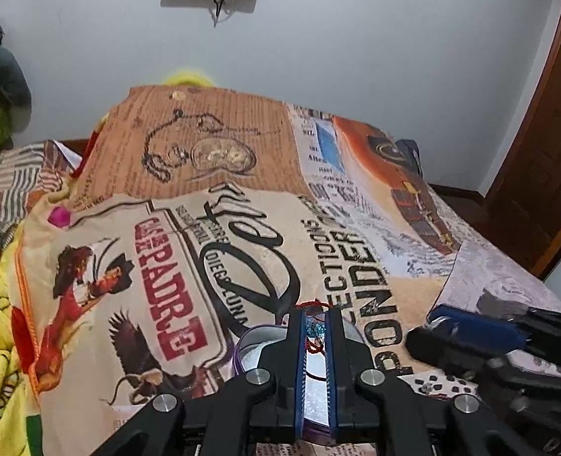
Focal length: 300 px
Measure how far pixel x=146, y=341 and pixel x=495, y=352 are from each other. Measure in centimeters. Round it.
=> Straight line: 23 centimeters.
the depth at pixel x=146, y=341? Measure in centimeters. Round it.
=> Close to 21 centimeters.
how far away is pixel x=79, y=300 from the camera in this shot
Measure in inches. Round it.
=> 10 inches from the camera.
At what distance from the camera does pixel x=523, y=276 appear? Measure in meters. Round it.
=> Around 0.37 meters.
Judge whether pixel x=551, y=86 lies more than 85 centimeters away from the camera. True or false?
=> True
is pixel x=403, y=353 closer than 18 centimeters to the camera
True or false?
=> False
